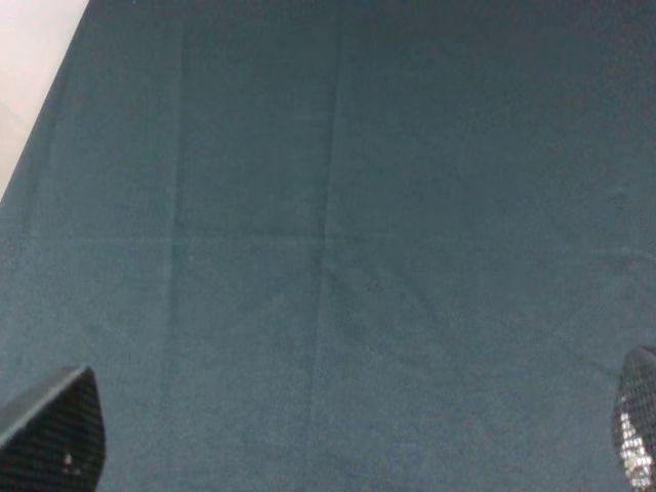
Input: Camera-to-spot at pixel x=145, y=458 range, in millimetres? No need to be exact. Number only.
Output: 334
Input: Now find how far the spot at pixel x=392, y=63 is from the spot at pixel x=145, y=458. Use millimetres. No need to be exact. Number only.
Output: 337
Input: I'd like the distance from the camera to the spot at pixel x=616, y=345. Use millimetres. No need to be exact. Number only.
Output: 363
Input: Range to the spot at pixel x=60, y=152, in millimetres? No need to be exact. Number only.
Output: 451
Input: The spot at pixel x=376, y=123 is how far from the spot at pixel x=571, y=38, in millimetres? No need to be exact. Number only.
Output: 182
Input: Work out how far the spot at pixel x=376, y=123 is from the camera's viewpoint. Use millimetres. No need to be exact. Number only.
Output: 460
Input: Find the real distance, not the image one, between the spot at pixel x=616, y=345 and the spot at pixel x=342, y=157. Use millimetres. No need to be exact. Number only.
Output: 212
